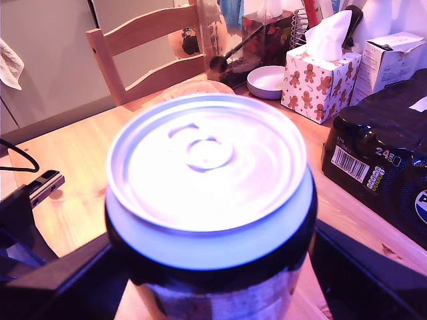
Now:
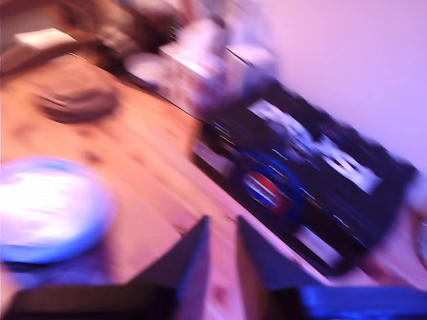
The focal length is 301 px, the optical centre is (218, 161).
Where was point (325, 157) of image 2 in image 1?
out of view
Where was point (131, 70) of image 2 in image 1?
[252, 82]
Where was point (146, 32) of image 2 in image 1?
[267, 44]
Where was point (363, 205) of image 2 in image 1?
out of view
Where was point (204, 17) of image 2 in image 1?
[336, 12]
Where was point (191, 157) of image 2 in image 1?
[328, 170]
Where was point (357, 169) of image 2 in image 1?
out of view
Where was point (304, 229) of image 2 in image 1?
out of view
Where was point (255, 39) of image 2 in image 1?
[402, 27]
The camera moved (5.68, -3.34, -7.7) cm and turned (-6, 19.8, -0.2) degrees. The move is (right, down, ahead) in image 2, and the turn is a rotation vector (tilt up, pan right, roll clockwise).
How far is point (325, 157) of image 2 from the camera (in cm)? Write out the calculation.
In image 1: out of view, so can't triangulate
Depth ≈ 55.3 cm
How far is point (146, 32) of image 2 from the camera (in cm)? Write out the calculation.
In image 1: (267, 44)
Lens distortion: small
Without the rotation = (267, 44) rotated by (6, -19.8, 0.2) degrees = (162, 5)
Shift in y = 5 − 32 = -27 px
Pixels from centre = 5 − 161 = -156 px
Depth = (focal length × move down − pixels from centre × move ahead) / shift = (301 × (-3.34) − (-156) × (-7.7)) / (-27) = (-1005.34 − 1201.2) / (-27) = -2206.54 / (-27) = 81.7 cm
